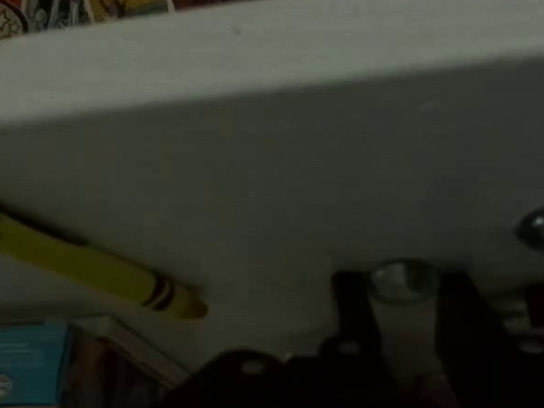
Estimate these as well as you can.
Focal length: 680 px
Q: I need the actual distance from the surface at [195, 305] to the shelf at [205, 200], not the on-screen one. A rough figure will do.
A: 2 inches
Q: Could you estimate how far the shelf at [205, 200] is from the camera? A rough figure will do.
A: 5 inches
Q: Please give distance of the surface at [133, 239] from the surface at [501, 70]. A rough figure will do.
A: 3 inches
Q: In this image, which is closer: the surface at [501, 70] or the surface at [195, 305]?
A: the surface at [501, 70]
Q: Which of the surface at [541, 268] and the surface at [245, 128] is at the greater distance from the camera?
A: the surface at [541, 268]
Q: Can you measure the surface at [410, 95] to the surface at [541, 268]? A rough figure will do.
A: 3 inches
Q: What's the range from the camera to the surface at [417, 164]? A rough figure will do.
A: 5 inches
